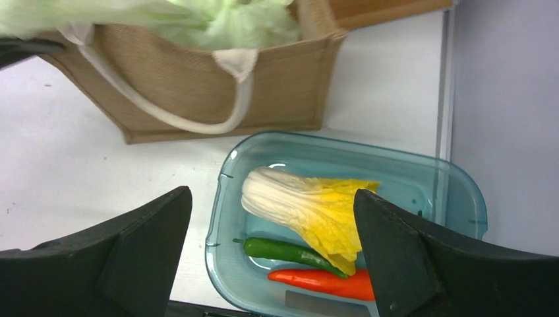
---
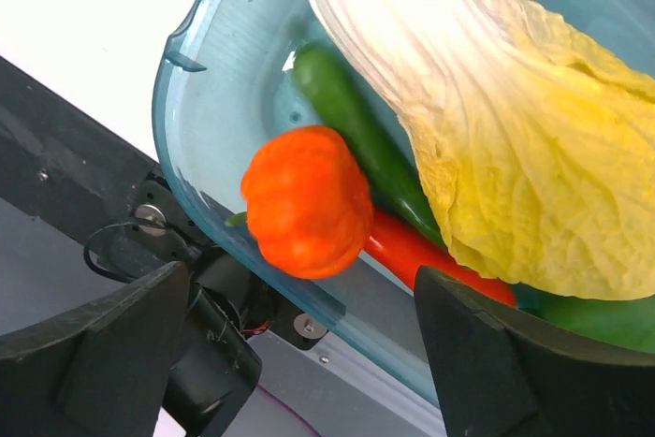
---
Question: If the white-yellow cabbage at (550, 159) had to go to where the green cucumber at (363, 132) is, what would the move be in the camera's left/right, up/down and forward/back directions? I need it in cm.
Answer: left: 6.4 centimeters, up: 2.9 centimeters, forward: 8.2 centimeters

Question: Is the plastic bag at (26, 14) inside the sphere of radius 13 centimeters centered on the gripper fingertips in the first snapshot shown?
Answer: no

